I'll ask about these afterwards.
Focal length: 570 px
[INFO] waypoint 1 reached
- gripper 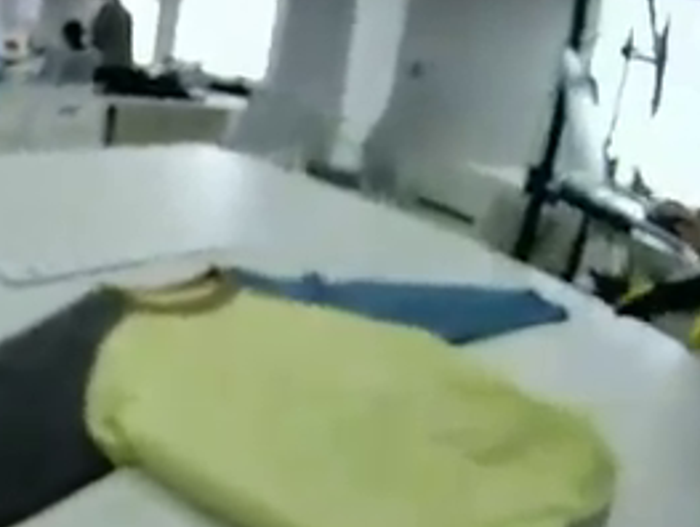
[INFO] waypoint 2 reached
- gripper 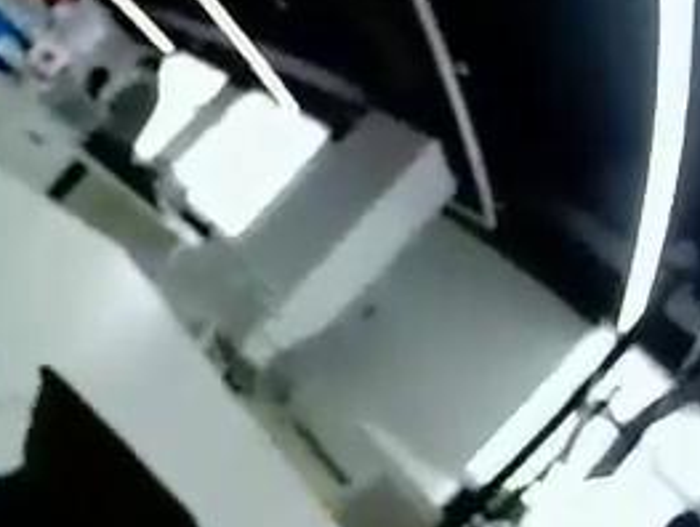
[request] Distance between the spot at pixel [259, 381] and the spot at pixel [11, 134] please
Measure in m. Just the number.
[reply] 2.44
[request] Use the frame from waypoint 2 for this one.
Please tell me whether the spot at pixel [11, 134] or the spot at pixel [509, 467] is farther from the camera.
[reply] spot at pixel [11, 134]
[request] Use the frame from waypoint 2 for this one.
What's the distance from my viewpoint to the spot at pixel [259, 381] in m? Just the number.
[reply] 3.79
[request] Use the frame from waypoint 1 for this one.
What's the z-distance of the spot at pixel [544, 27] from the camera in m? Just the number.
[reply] 4.58
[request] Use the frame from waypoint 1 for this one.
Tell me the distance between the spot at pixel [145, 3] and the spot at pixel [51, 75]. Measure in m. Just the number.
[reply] 2.60
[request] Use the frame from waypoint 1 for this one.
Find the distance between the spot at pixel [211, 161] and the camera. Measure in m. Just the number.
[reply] 1.17
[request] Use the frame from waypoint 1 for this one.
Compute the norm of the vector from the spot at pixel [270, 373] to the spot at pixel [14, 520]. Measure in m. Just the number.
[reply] 0.20
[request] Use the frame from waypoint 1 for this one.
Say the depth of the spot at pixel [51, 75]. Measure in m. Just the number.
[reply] 3.80
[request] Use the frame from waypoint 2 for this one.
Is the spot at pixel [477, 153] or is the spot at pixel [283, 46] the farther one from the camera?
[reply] spot at pixel [283, 46]
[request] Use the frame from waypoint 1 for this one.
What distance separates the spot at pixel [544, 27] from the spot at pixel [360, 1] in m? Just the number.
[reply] 1.68
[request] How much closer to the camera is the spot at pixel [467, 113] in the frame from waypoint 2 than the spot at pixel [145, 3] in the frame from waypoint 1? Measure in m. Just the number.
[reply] 1.91
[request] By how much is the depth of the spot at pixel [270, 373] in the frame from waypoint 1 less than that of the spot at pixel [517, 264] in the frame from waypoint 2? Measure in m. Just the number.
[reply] 4.69
